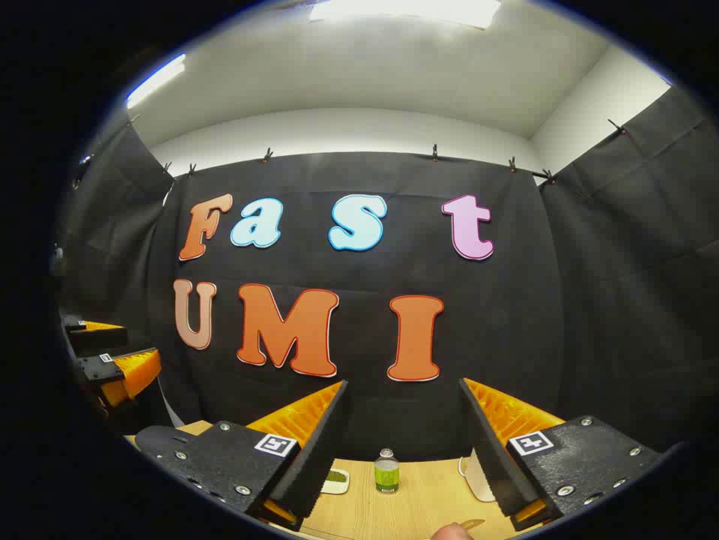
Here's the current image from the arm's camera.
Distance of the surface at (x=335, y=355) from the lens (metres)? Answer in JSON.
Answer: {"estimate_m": 0.688}
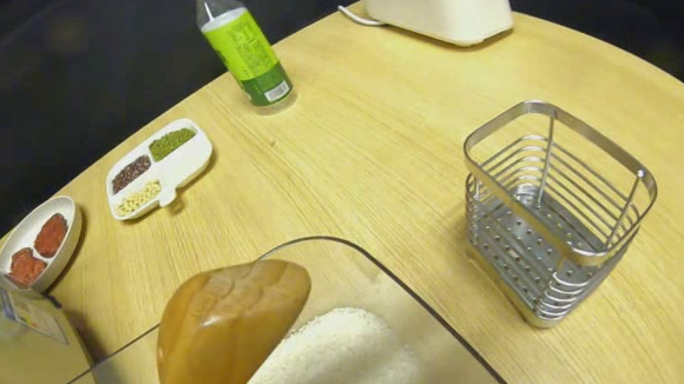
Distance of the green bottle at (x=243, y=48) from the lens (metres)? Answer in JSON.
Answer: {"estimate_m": 0.388}
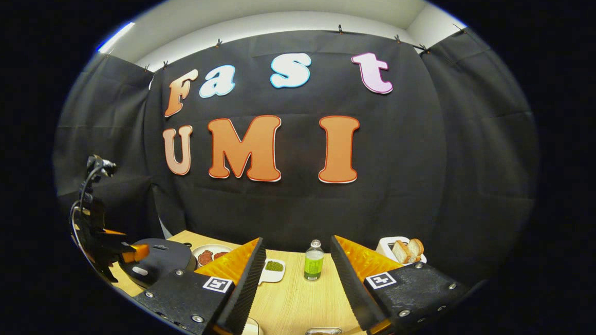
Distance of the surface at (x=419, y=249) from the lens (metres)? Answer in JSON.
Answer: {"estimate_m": 0.318}
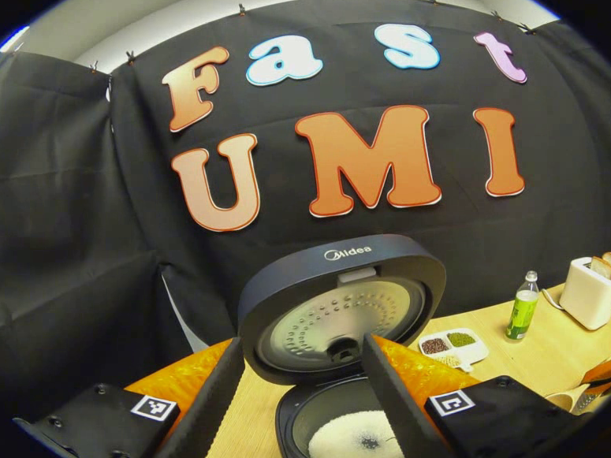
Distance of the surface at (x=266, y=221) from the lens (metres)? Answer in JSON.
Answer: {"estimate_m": 0.707}
